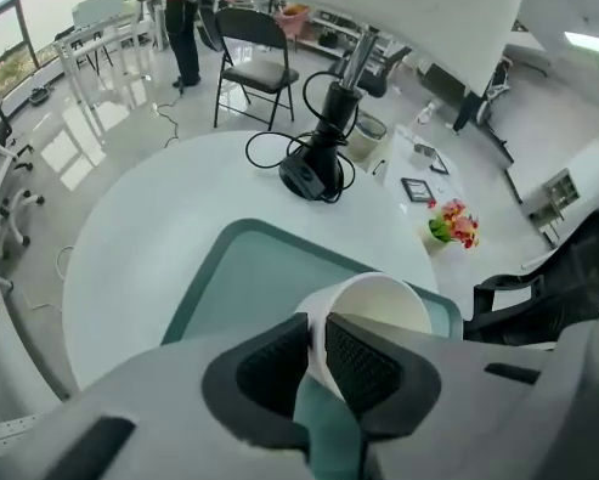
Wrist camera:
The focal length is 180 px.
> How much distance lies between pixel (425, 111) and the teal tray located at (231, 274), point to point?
112.7 cm
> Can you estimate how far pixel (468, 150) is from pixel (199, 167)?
396.6 cm
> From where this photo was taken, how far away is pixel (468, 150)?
224.3 cm
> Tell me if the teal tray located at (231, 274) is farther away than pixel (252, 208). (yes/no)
no
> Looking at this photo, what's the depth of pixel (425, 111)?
69.3 cm
